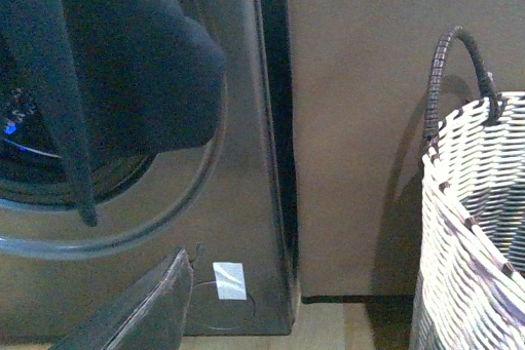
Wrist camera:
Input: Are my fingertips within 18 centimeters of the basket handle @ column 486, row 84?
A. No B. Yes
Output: A
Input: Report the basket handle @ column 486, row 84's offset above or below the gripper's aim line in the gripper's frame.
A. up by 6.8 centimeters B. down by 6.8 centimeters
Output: B
